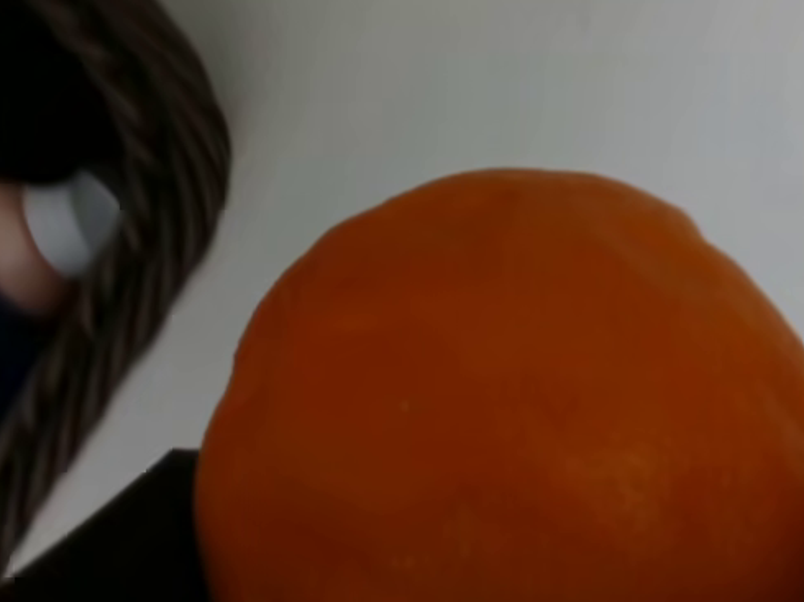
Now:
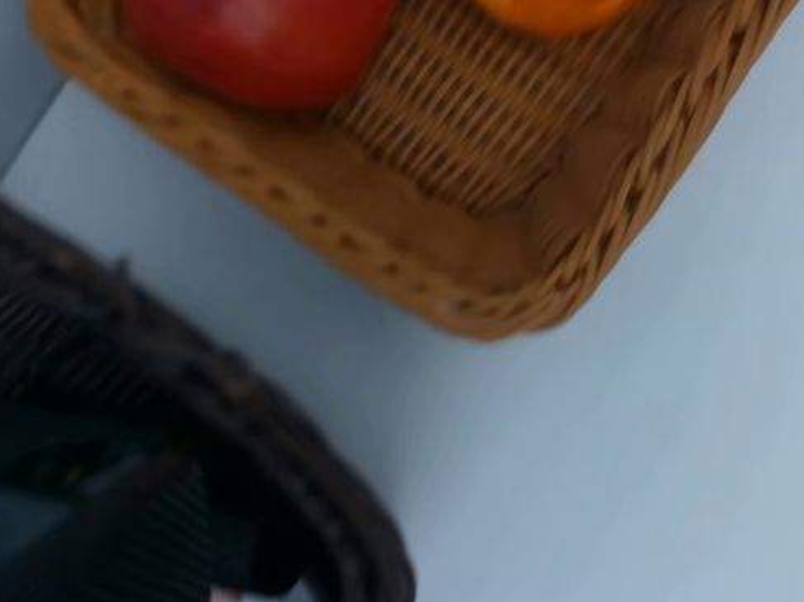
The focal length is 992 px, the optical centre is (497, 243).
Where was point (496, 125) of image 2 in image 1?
out of view
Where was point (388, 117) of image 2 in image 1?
out of view
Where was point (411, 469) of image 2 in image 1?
[276, 108]
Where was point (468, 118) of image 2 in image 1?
out of view
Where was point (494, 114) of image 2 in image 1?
out of view
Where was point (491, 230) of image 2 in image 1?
out of view
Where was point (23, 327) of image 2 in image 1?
out of view
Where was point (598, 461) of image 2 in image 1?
[515, 94]
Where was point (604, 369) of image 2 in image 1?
out of view
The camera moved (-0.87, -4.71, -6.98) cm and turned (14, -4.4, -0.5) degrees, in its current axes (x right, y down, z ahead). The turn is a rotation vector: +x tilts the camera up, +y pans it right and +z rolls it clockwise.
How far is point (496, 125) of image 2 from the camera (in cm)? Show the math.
In image 1: out of view, so can't triangulate
Estimated depth ≈ 33.5 cm
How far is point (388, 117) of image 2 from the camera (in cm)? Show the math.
In image 1: out of view, so can't triangulate
Estimated depth ≈ 34.1 cm
